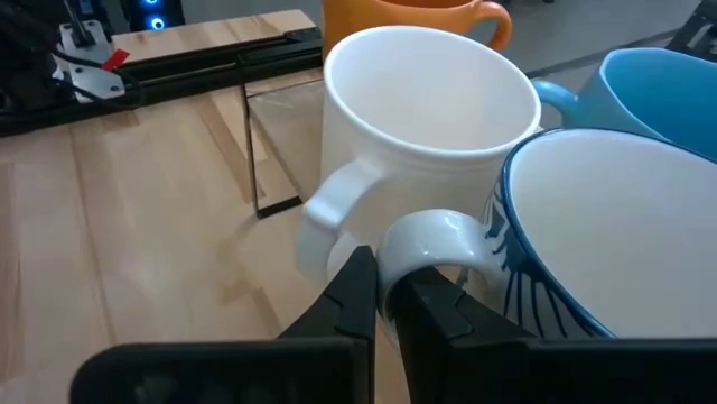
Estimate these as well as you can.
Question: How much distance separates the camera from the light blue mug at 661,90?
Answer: Looks like 0.169m.

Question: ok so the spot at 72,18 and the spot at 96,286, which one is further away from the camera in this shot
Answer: The spot at 72,18 is further away.

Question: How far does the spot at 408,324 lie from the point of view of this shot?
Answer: That's 0.085m.

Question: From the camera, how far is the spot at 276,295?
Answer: 0.325m from the camera.

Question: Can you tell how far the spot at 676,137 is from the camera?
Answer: Its depth is about 0.173m.

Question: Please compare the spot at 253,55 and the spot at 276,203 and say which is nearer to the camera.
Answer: The spot at 276,203 sits closer.

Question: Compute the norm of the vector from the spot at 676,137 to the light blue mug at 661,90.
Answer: ~0.024m

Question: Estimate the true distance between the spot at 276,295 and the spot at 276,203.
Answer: Roughly 0.102m.

